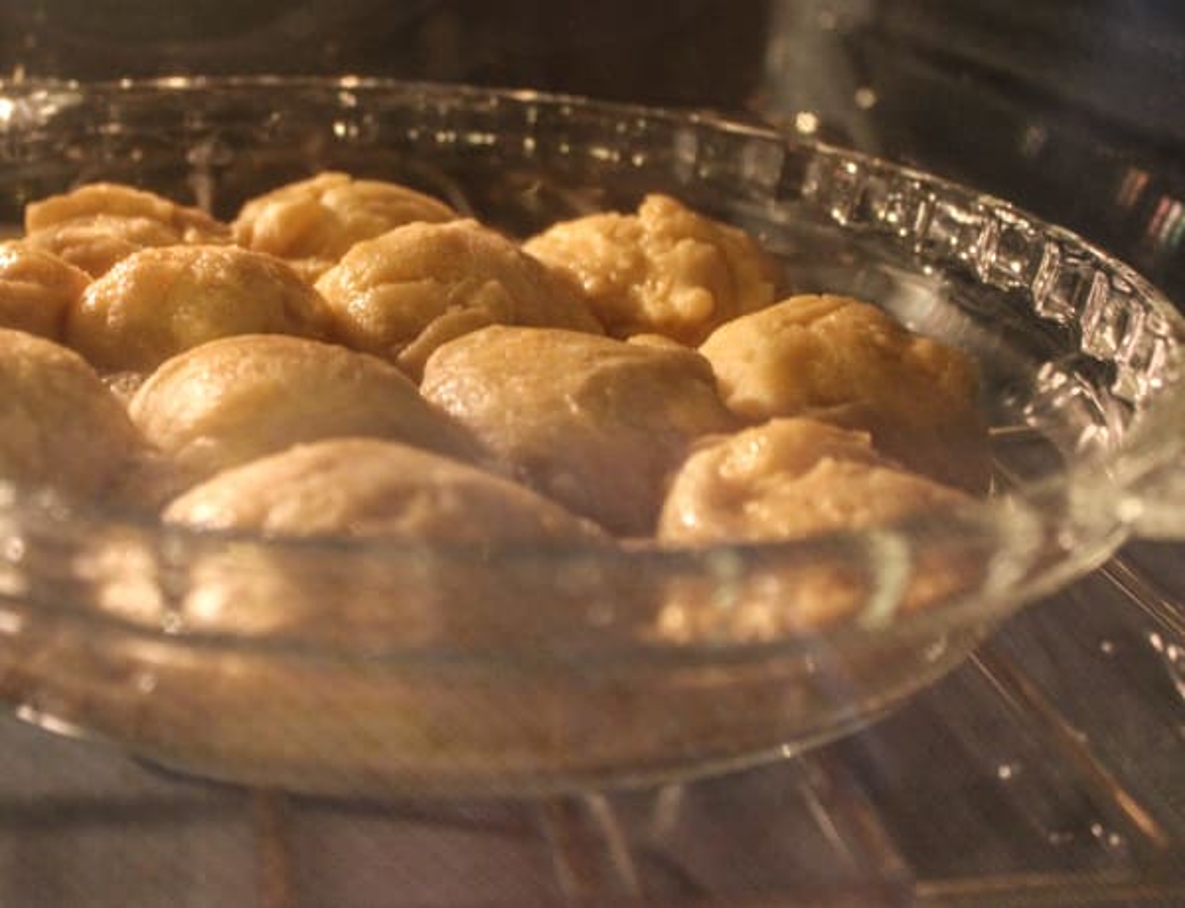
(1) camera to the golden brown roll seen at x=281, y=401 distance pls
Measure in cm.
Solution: 35.3 cm.
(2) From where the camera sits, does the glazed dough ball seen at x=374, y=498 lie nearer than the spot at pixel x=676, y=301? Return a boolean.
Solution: True
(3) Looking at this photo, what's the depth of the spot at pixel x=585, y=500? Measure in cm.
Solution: 35.4 cm.
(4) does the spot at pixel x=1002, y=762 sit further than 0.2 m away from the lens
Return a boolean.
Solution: True
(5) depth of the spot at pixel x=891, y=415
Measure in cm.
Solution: 39.2 cm.
